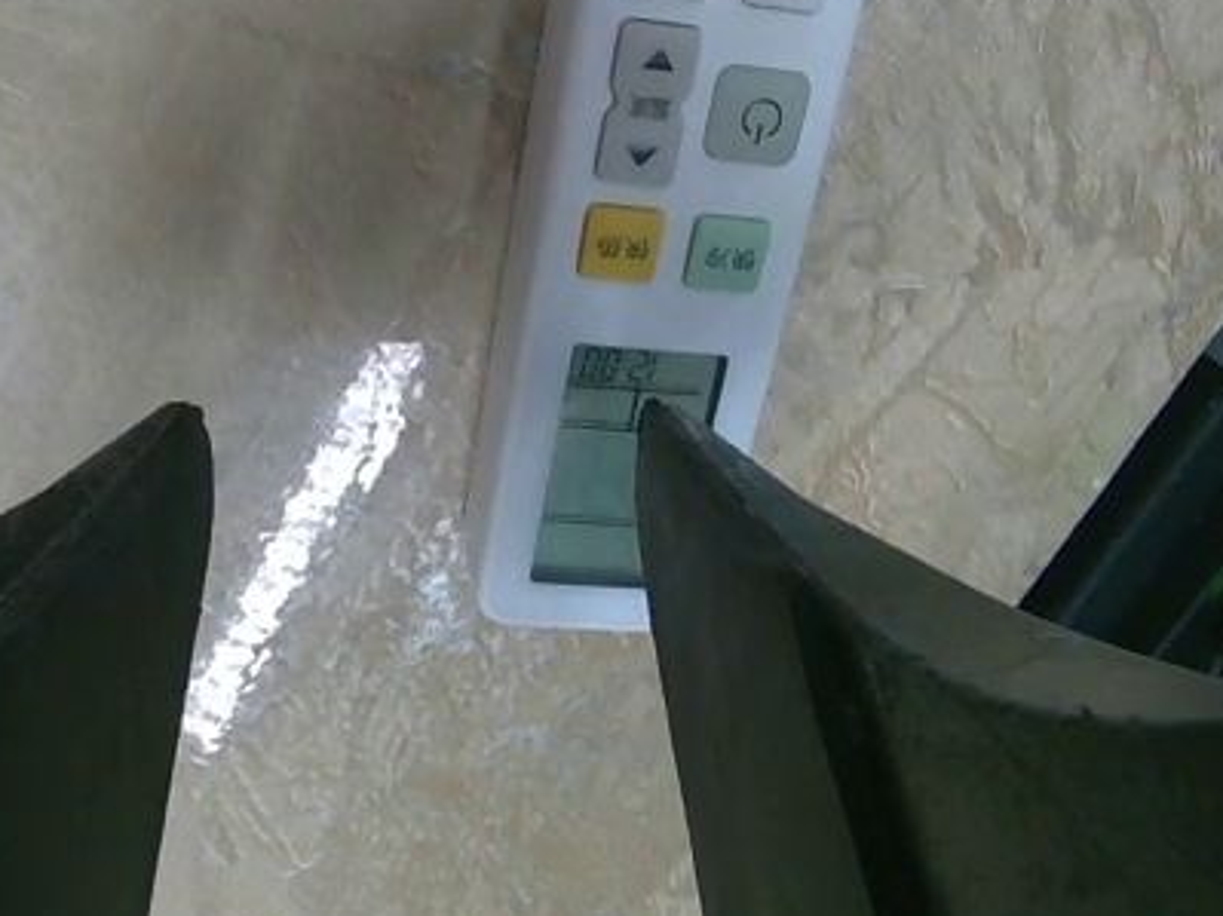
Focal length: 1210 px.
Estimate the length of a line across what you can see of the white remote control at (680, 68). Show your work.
Physical size ≈ 3.7 cm
Edges: (545, 41), (839, 100)
Size in the image = √((839 - 545)² + (100 - 41)²) = 300 px
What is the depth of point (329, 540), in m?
0.188
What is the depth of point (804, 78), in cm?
14.8
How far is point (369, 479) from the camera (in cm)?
18.5
